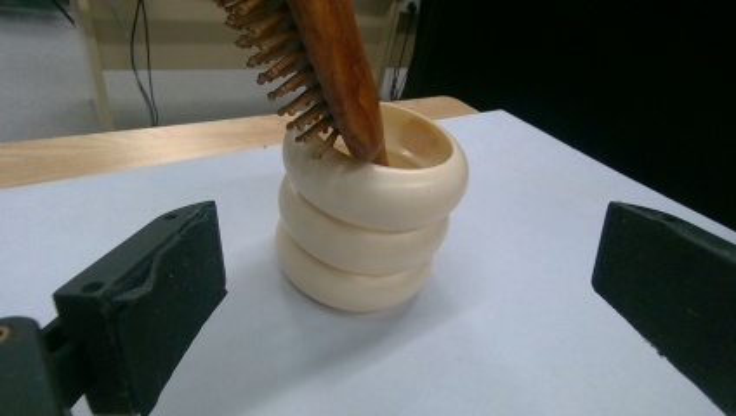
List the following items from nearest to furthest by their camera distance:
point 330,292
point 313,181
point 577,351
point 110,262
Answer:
point 110,262, point 313,181, point 330,292, point 577,351

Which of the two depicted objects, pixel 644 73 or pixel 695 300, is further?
pixel 644 73

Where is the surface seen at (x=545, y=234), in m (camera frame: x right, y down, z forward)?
(0.160, 0.025, 0.334)

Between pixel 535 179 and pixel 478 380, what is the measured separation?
0.916 ft

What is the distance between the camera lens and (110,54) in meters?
1.20

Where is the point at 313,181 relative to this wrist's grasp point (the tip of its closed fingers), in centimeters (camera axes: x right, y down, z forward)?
(-3.5, -1.9, 6.4)

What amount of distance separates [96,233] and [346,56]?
0.20 metres

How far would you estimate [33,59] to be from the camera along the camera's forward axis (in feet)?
6.33

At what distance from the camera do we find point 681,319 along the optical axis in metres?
0.07

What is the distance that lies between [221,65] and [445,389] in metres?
1.48

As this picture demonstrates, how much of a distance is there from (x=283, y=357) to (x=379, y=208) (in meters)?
0.09

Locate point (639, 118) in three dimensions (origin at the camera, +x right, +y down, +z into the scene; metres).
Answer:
(0.624, -0.202, 0.850)

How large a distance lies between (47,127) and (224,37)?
815 mm

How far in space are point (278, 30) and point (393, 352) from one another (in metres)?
0.17

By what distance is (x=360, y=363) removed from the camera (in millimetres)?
200

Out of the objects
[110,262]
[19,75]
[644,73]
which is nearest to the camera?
[110,262]

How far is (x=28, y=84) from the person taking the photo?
172.2 cm

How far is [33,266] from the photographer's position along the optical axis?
20.6 cm

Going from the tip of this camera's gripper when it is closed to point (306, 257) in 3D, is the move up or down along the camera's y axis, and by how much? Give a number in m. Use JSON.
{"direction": "down", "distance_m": 0.022}

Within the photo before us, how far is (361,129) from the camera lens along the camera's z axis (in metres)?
0.15

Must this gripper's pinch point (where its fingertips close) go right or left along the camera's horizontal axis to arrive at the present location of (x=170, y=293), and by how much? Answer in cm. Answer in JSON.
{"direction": "left", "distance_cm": 4.7}

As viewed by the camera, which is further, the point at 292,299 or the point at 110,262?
the point at 292,299

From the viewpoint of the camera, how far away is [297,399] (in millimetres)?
178

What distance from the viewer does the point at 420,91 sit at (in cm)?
149.5

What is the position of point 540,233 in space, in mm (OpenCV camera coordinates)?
(156, 23, 335)

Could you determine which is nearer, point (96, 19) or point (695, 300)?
point (695, 300)

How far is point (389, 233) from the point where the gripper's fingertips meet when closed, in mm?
80
